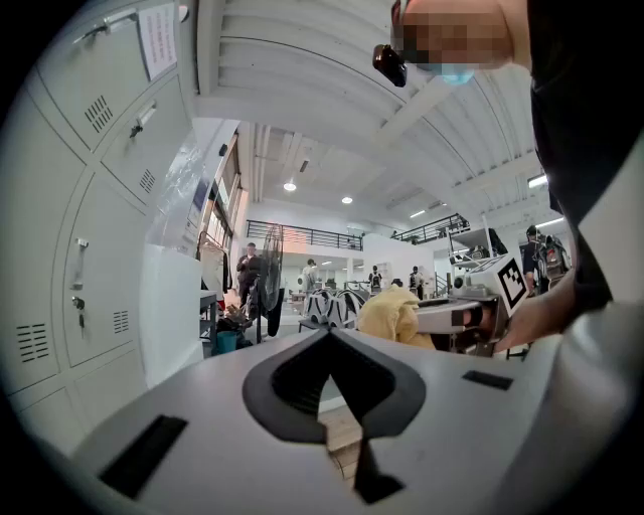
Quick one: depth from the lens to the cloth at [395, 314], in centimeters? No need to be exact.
Seen from the camera, the cloth at [395, 314] lies at a depth of 16cm.

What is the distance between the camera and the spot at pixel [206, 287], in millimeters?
The spot at pixel [206, 287] sits 1674mm from the camera.

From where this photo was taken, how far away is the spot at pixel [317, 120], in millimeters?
The z-distance from the camera to the spot at pixel [317, 120] is 1197mm.

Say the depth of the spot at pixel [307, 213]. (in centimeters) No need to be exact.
In this image, the depth of the spot at pixel [307, 213] is roughly 573cm.

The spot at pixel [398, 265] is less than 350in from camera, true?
yep

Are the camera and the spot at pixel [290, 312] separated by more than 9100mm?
nope

